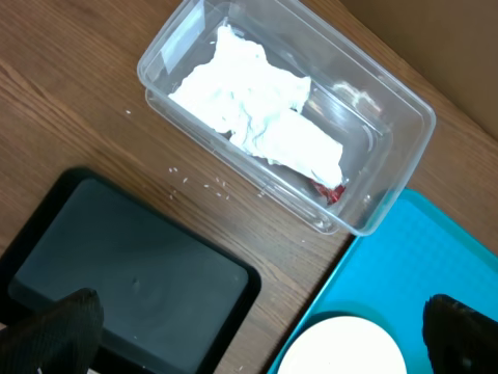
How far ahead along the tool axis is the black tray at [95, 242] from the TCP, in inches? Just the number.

10.6

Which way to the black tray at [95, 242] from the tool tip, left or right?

left

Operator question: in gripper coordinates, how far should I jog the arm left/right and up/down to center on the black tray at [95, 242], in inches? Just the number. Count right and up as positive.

[-8.2, -6.7]

